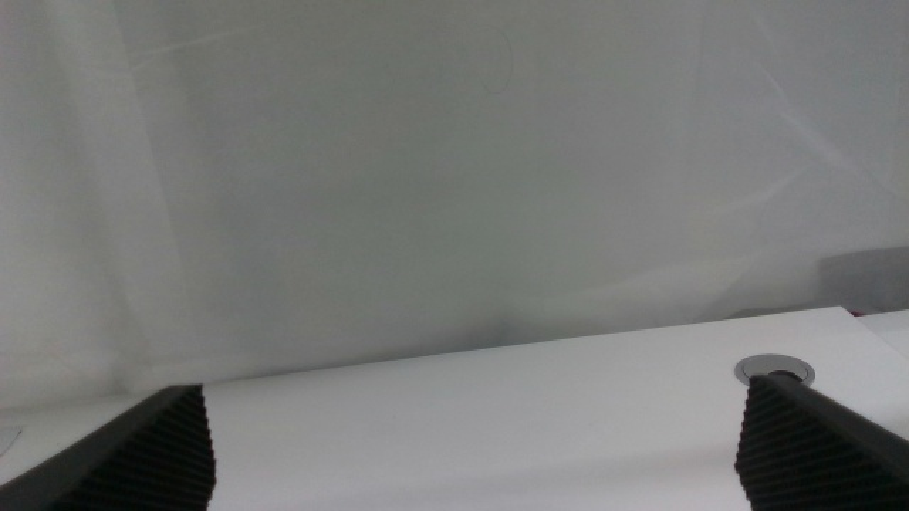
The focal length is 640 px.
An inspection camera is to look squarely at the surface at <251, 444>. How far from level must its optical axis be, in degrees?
90
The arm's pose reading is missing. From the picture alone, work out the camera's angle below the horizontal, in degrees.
19
